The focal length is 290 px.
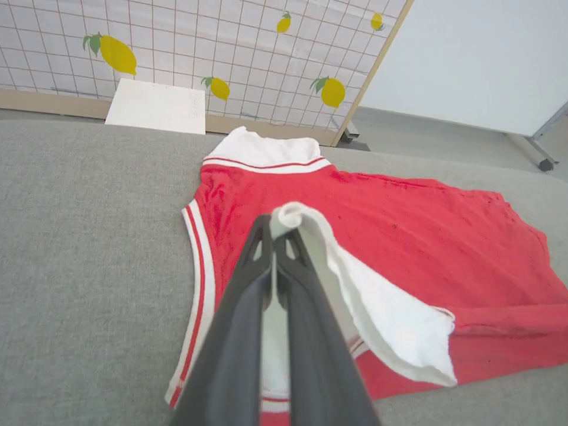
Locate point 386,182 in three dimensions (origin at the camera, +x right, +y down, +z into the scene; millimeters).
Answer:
(132, -40, 382)

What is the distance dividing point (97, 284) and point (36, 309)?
0.040 meters

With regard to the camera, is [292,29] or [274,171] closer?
[274,171]

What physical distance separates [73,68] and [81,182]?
640mm

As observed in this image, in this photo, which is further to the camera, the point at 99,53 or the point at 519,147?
the point at 519,147

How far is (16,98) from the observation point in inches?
27.49

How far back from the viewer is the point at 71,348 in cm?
17.7

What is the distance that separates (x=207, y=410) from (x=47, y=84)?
3.150ft

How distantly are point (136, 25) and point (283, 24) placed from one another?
35.1 centimetres

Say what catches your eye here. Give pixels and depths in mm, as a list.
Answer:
- lemon-patterned tile wall (122, 41): 647 mm
- white board (157, 107): 697 mm

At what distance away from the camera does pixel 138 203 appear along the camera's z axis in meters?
0.257

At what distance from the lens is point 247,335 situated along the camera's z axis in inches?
2.52

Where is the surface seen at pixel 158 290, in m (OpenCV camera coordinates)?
(-0.096, 0.059, 0.214)

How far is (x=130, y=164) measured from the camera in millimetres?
288

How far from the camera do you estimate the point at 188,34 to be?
66.8cm

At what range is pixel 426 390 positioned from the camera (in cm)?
23.1

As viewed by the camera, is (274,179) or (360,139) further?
(360,139)

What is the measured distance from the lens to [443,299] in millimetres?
289
